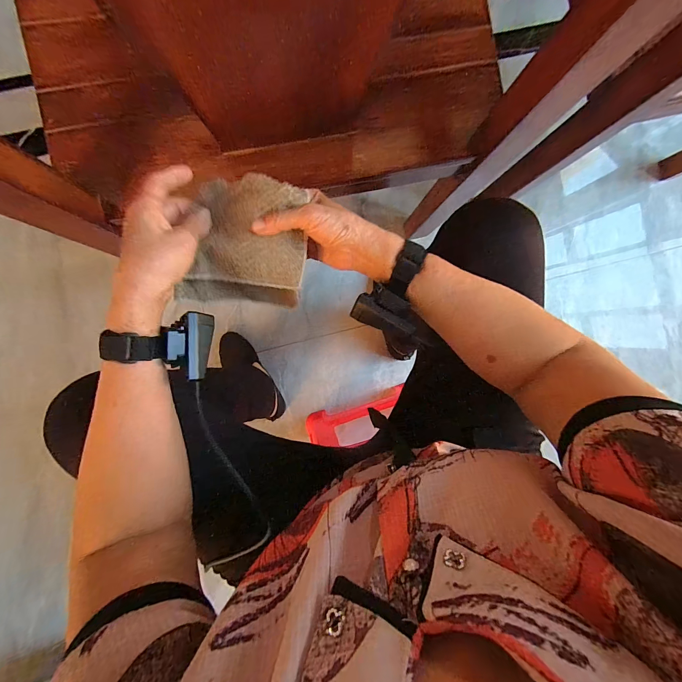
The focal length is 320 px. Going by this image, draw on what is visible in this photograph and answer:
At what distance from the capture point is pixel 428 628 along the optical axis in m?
0.163

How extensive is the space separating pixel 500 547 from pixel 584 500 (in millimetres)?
59

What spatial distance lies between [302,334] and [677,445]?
2.405 feet

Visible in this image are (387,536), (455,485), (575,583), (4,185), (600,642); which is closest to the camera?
(600,642)

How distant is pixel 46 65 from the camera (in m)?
0.413

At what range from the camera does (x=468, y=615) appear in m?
0.151

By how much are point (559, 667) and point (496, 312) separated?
25.5 centimetres

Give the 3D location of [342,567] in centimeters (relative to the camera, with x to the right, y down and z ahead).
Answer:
(0.1, 15.4, 21.7)

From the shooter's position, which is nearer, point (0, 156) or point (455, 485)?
point (455, 485)

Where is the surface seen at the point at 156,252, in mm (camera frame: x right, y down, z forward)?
(-172, -83, 297)

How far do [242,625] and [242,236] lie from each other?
0.320 meters

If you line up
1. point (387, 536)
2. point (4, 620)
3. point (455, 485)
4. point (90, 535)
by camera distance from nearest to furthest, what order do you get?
point (387, 536), point (455, 485), point (90, 535), point (4, 620)

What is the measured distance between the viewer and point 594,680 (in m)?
0.121

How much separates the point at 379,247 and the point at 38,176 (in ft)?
1.202

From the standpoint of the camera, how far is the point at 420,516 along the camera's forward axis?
234mm

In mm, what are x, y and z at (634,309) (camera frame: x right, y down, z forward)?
(829, -89, 900)

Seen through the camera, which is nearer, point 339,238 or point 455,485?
point 455,485

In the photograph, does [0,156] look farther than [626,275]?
No

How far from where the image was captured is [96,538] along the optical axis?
27.3cm

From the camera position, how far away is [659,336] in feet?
2.967

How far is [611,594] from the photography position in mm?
154

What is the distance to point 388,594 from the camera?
0.614 ft

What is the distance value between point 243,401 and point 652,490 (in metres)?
0.776
